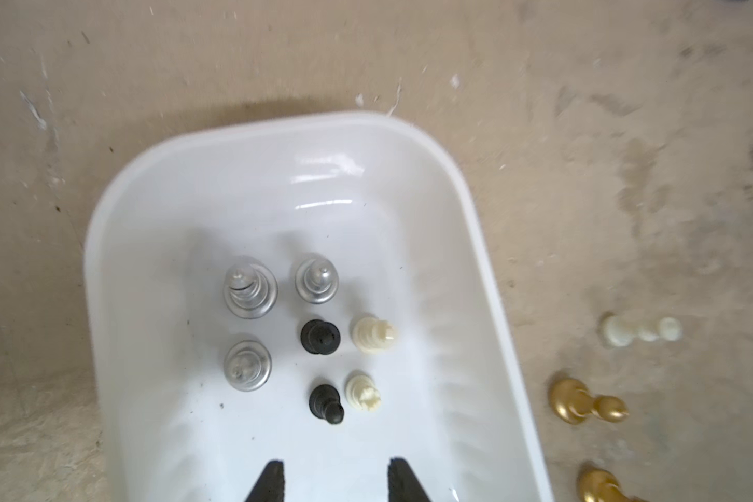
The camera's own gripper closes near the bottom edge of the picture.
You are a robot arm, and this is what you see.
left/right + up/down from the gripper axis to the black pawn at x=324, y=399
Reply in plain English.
You'd move 0.8 centimetres to the left and 4.7 centimetres down.

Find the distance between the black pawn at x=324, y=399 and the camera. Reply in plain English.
I'd say 18.4 centimetres.

